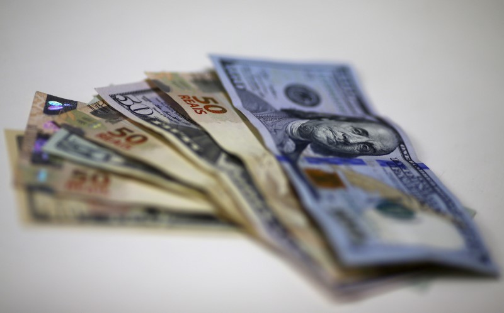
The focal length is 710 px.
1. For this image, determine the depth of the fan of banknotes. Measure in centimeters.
Around 31.1 cm.
